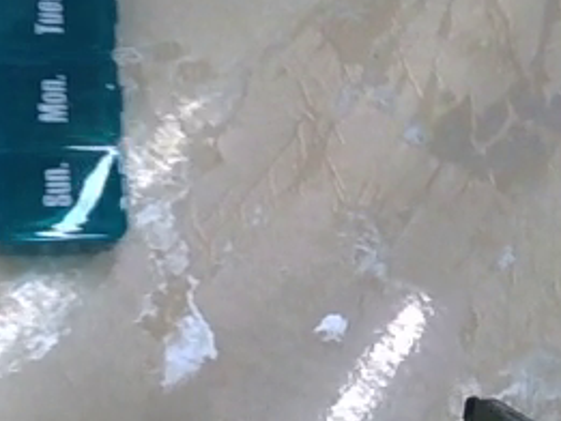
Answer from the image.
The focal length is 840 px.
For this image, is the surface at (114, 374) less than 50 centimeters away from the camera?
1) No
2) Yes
2) Yes
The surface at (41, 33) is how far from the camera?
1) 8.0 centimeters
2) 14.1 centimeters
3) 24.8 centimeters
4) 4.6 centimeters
3) 24.8 centimeters
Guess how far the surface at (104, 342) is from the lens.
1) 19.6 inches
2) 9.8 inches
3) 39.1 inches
2) 9.8 inches
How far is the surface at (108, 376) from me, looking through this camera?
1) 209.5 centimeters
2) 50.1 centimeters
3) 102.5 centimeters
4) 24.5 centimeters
4) 24.5 centimeters
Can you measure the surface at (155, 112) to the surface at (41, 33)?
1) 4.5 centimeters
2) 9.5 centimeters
1) 4.5 centimeters
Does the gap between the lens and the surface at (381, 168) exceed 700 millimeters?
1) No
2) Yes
1) No
